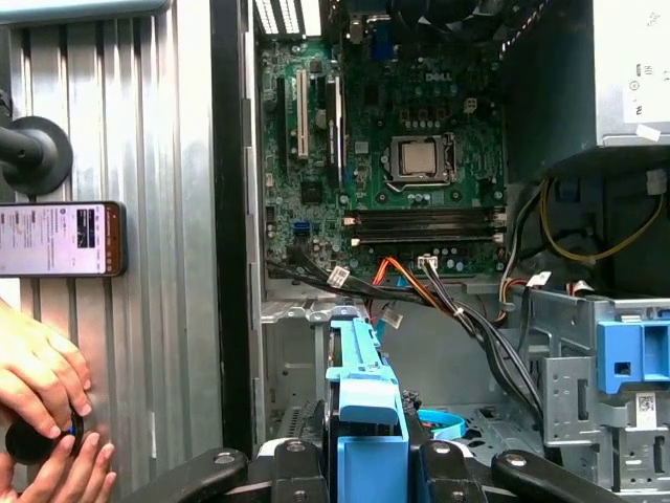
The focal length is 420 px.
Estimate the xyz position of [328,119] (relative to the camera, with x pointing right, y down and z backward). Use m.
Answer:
(-0.006, -0.116, -0.354)

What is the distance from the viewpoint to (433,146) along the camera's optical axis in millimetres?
417

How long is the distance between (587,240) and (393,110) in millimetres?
244

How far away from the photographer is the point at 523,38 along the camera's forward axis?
0.383m

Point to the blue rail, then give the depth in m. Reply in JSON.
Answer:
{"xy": [366, 402], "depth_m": 0.121}

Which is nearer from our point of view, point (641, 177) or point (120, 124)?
point (641, 177)

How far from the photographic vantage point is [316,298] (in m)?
0.400

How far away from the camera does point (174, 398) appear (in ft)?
1.449

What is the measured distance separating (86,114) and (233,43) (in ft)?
0.877

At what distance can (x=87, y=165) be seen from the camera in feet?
1.440

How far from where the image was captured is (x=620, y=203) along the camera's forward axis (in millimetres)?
405

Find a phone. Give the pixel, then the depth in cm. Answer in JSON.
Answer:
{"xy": [62, 239], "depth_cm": 42.9}

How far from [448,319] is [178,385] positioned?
298 millimetres

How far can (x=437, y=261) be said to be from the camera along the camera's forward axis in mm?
417

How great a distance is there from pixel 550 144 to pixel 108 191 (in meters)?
0.433

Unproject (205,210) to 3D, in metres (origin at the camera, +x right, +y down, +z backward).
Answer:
(-0.137, -0.049, -0.439)

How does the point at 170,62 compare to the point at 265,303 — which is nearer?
the point at 265,303

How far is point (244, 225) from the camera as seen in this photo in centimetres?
26.7

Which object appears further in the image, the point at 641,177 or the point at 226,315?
the point at 641,177
